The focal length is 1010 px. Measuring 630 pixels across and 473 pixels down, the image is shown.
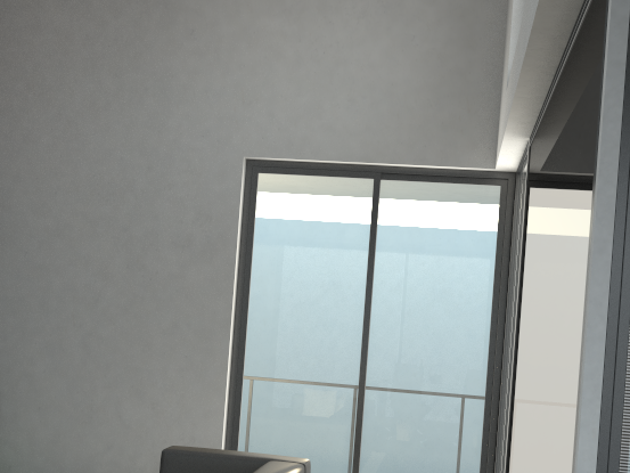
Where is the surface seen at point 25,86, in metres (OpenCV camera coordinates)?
(-2.25, -1.17, 7.90)

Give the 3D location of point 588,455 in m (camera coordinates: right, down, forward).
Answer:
(0.74, 0.59, 2.72)

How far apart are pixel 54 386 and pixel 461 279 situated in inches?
126

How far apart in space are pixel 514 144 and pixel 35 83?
3.79 metres

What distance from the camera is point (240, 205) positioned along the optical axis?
300 inches

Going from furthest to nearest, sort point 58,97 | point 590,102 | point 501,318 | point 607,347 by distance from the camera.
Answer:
1. point 58,97
2. point 501,318
3. point 590,102
4. point 607,347

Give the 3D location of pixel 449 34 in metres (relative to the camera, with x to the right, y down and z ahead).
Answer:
(0.97, -1.45, 7.48)

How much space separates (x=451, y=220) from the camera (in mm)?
7487

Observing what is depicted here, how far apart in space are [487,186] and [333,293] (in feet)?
4.50

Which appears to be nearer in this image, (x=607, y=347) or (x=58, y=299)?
(x=607, y=347)

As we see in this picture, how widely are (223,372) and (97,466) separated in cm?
123

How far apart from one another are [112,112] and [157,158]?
1.70ft

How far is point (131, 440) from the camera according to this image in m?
7.54

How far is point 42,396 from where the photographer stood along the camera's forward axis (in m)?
7.67

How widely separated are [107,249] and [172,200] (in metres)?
0.63

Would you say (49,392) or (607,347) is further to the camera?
(49,392)

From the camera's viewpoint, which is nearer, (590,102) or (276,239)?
(590,102)

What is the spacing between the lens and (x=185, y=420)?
24.6 ft

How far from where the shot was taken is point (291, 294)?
24.9 feet

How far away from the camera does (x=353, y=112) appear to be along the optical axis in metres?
7.53

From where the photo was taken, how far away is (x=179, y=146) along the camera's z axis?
7687 mm

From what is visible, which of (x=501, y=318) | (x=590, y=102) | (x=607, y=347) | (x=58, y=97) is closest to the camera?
(x=607, y=347)

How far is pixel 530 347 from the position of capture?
4795 mm
